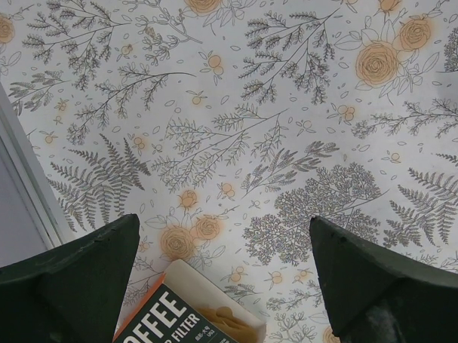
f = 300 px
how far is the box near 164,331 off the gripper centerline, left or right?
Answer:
6.1 cm left
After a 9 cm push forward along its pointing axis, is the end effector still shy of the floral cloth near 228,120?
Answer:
yes
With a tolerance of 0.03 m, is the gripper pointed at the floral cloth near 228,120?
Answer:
no
